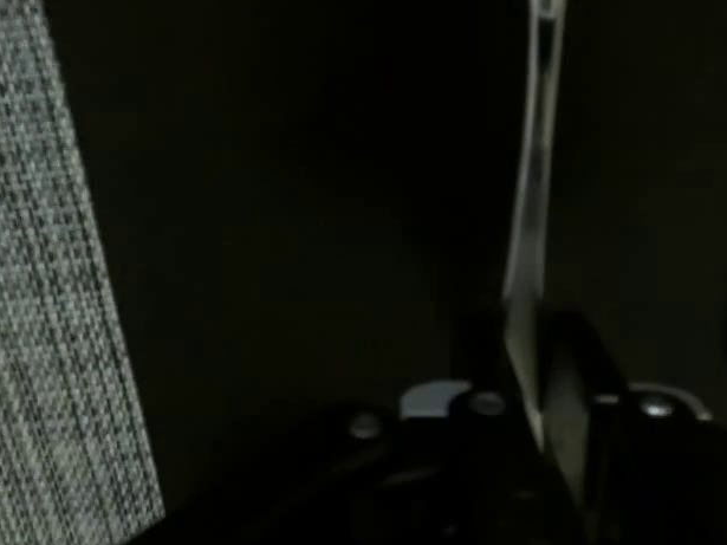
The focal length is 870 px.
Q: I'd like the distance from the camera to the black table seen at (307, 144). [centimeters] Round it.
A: 19
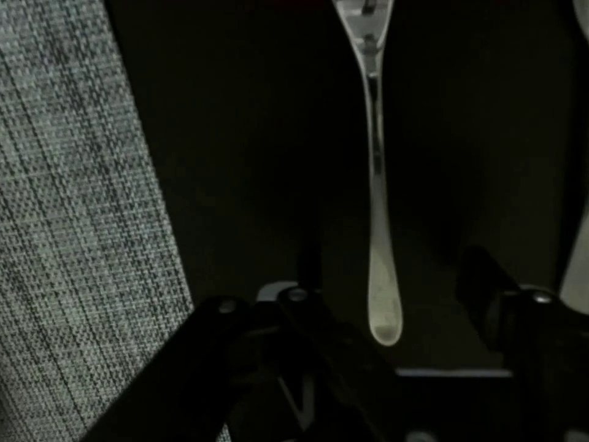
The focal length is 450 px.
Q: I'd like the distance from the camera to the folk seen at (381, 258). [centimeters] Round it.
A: 17
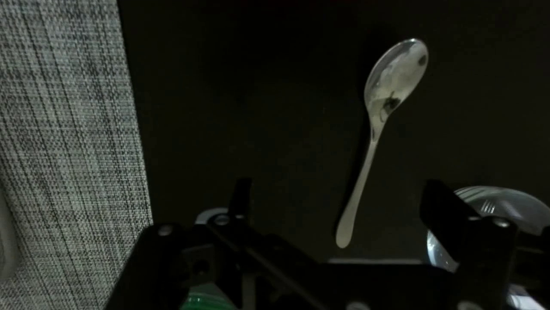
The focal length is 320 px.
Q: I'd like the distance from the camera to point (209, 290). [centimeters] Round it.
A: 25
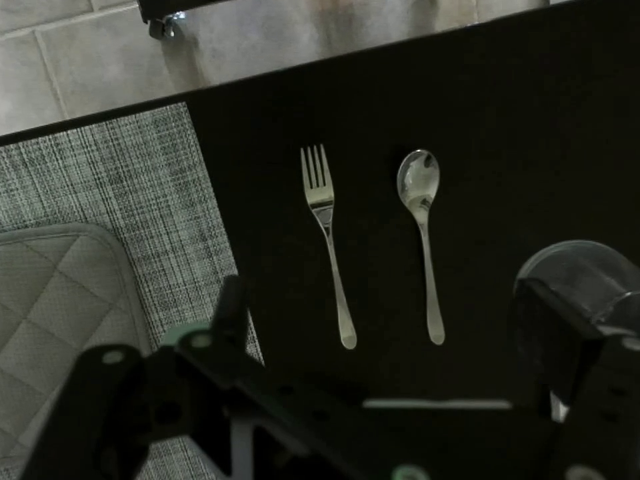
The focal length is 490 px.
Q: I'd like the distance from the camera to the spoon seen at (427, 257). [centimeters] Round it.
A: 41
